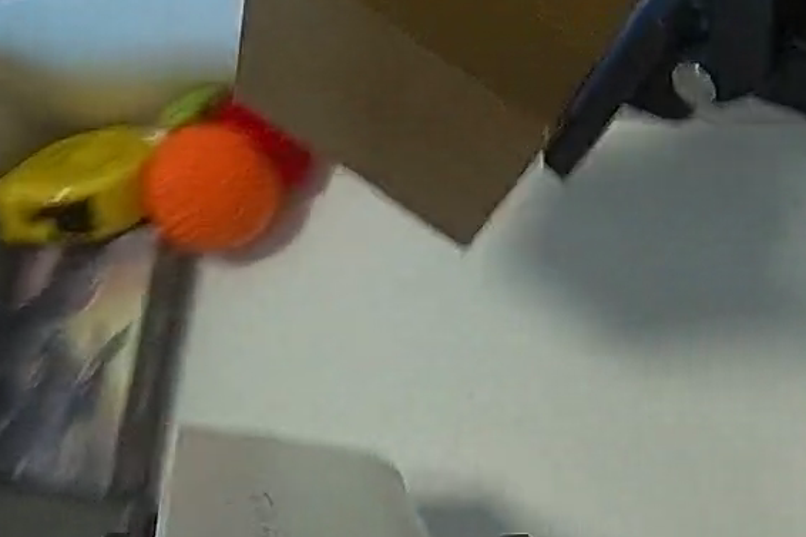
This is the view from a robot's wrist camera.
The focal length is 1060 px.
Prompt: Which is it in the photo: is the orange ball to the left or to the right of the dark picture card?
Response: right

Prompt: Using the dark picture card as the anchor, which vertical direction in the image is the orange ball? Answer up or down.
Response: up

Prompt: Is the orange ball narrow enough to fit in a gripper that opens to 2 cm? True or false?
Response: False.

